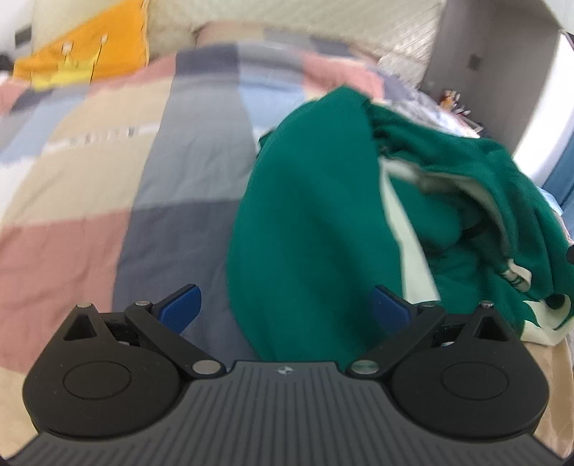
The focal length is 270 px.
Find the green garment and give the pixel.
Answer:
[308, 229]

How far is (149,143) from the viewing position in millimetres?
373

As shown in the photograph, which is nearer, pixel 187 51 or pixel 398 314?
pixel 398 314

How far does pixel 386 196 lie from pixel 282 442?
206mm

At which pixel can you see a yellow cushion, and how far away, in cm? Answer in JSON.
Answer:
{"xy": [90, 49], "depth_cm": 55.8}

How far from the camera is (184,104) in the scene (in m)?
0.486

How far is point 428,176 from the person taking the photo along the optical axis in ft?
0.839

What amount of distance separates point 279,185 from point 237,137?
0.265 m

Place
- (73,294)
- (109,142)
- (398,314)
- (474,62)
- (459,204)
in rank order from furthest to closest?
(474,62)
(109,142)
(459,204)
(73,294)
(398,314)

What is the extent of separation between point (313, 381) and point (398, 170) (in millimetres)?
253

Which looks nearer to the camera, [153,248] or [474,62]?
[153,248]

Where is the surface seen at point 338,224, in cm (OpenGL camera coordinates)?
(3.3, 0.1, -17.7)

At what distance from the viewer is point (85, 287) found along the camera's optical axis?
0.624 feet

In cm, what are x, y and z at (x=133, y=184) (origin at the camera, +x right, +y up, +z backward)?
(-19.4, 5.2, -29.8)

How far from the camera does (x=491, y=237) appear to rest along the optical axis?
0.741 feet

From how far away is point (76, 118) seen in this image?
1.336 feet

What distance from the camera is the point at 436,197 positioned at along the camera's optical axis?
255mm

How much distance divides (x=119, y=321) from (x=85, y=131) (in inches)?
19.32

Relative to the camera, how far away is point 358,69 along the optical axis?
68.8cm

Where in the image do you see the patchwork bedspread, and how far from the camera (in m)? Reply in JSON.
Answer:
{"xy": [107, 172], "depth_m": 0.309}
